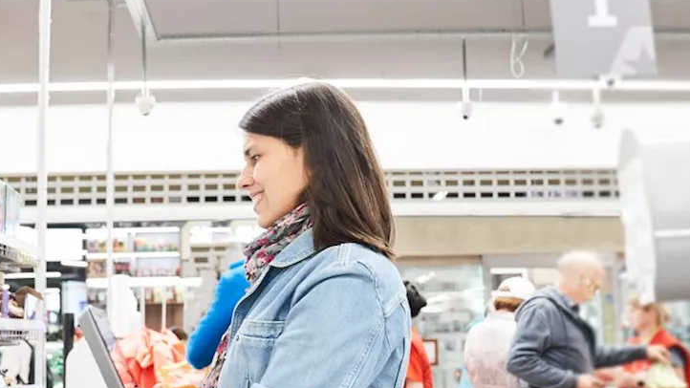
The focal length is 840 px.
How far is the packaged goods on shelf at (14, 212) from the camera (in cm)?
248.0
